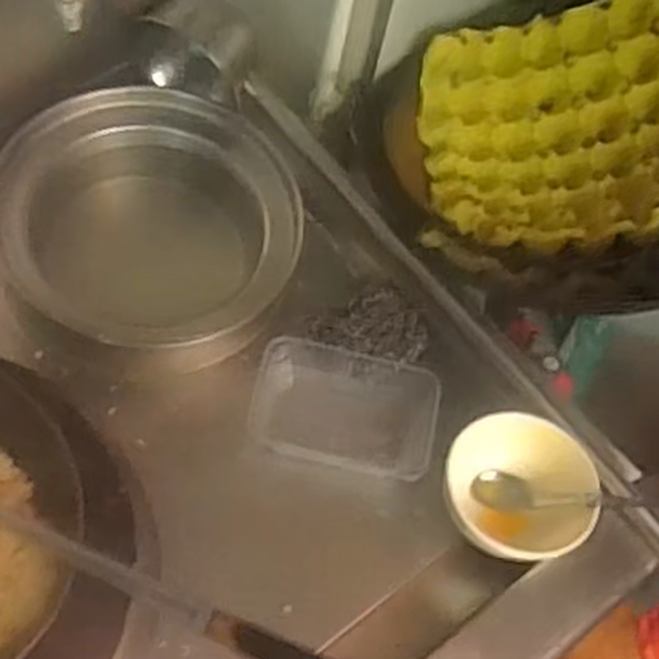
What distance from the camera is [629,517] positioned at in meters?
0.846

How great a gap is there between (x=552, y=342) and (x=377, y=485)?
1.498 ft

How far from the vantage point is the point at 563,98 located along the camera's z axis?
1.055 m

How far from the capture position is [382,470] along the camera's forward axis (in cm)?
89.1

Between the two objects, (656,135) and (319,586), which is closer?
(319,586)

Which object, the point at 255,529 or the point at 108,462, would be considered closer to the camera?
the point at 108,462

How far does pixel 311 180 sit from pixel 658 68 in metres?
0.360

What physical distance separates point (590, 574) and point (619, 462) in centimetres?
10.8

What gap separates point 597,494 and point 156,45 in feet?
2.103

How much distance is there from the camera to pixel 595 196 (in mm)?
1016

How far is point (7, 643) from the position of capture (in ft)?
2.060

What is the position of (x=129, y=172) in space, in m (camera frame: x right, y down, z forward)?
(-0.208, -0.160, 0.951)

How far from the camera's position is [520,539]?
0.869 m

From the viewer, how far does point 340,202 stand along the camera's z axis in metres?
0.987

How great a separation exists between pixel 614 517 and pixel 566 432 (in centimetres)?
8.6

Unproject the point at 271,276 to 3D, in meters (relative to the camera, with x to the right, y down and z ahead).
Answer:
(-0.058, -0.050, 0.912)

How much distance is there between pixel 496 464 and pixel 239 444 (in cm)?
23.4

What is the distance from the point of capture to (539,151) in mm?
1047

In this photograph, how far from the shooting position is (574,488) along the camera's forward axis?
2.787 ft

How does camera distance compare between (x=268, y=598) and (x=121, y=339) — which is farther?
(x=121, y=339)

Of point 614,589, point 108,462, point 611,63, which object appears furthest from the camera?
point 611,63

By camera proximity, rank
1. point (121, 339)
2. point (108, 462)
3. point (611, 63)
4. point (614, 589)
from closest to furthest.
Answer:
point (108, 462)
point (614, 589)
point (121, 339)
point (611, 63)

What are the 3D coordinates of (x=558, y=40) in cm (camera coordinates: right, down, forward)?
(23.1, -29.4, 105.2)
